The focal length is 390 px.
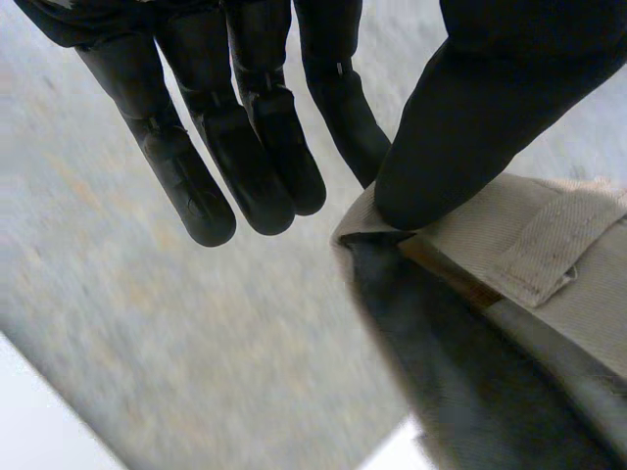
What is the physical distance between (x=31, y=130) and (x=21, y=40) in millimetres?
142

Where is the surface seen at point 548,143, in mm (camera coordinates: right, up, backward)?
(361, 147, -589)

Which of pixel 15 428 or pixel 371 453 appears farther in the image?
pixel 371 453

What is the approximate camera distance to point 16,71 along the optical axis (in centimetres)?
58.1

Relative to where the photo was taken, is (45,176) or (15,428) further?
(45,176)

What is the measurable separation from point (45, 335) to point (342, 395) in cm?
44.5

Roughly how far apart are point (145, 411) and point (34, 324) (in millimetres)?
208

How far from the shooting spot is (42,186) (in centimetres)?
57.2

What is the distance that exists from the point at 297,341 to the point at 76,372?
1.069ft

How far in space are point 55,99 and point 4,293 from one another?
30.0 cm

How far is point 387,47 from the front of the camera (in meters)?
0.595

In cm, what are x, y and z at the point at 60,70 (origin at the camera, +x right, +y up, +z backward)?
(-38.9, 25.8, -58.3)

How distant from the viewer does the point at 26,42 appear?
0.584 m

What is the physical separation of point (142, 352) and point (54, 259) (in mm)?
190

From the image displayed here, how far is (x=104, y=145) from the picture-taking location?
1.894ft

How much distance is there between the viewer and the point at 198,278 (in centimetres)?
56.8

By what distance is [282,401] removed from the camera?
56.1cm

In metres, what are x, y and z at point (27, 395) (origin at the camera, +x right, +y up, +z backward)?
(-0.386, -0.212, -0.514)

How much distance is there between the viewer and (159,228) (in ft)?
1.875

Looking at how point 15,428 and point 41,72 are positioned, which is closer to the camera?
point 15,428

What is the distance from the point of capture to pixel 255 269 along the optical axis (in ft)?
1.872
